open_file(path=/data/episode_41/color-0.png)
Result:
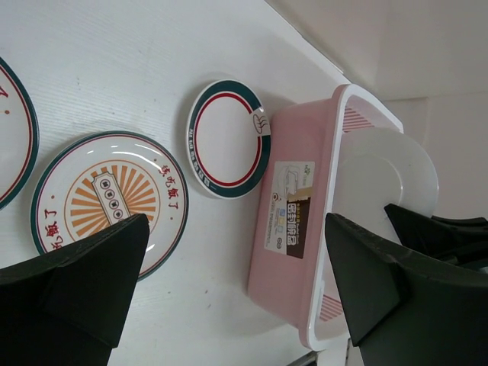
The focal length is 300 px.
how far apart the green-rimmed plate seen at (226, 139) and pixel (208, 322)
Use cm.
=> 29.1 cm
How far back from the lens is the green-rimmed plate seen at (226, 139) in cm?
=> 45.9 cm
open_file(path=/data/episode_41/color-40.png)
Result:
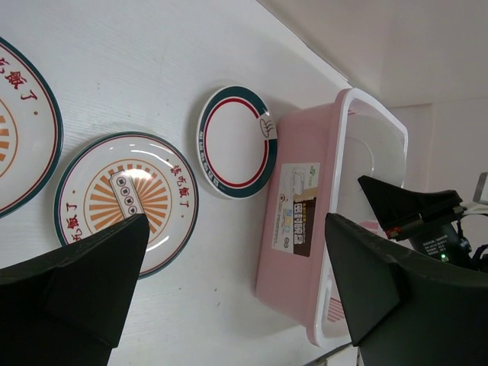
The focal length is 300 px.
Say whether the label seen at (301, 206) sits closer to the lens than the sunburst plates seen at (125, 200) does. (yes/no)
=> no
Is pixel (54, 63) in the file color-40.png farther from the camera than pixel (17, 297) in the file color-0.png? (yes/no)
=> yes
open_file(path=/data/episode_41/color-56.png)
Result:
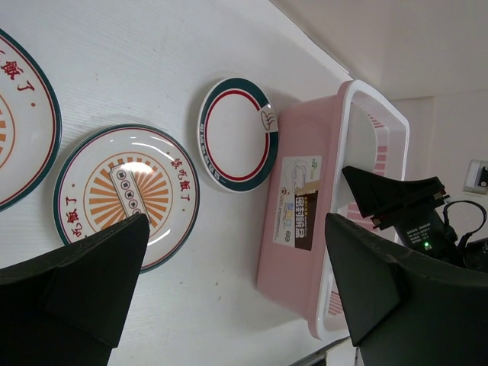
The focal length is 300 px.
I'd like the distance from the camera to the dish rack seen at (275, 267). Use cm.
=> 50.4 cm
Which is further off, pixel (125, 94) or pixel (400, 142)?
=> pixel (400, 142)
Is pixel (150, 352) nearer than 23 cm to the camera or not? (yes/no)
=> no
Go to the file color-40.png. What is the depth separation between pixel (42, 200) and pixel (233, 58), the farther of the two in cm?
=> 17.8 cm
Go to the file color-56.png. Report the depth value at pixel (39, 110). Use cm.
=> 28.3 cm
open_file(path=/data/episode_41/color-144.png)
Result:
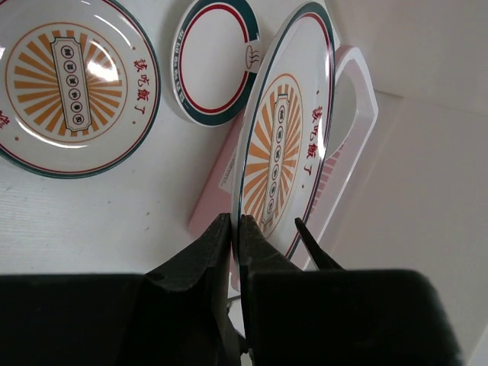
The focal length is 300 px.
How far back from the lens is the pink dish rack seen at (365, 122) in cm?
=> 66.3 cm
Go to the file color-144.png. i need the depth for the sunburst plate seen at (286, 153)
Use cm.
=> 18.9 cm
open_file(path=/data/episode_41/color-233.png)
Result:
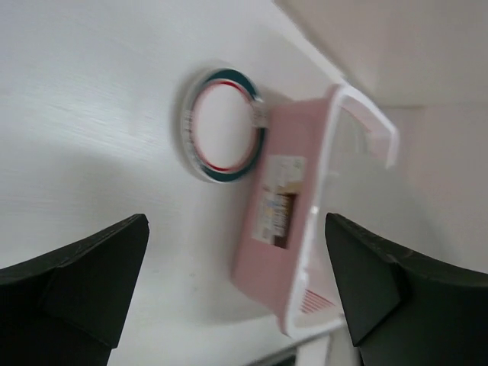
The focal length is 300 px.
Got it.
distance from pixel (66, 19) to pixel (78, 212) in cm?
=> 20.4 cm
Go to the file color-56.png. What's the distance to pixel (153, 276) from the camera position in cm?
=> 39.2 cm
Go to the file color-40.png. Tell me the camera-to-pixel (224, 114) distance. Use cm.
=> 46.1 cm
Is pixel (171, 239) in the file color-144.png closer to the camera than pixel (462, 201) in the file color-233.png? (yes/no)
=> yes
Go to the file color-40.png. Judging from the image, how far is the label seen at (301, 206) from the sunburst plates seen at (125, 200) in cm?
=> 26.5 cm
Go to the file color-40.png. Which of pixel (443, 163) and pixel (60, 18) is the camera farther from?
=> pixel (443, 163)
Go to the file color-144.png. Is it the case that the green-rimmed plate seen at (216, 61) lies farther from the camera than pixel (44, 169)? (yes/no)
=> yes
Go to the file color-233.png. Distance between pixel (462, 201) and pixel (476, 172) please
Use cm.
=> 7.9 cm
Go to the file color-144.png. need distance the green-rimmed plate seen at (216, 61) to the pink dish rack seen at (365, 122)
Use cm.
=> 39.4 cm
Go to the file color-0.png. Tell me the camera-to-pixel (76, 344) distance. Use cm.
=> 8.8 cm
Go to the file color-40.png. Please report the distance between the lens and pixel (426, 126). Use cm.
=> 86.1 cm
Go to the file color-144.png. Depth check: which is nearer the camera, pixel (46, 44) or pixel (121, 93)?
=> pixel (46, 44)
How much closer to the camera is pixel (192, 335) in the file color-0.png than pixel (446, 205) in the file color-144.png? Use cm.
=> 33.3 cm
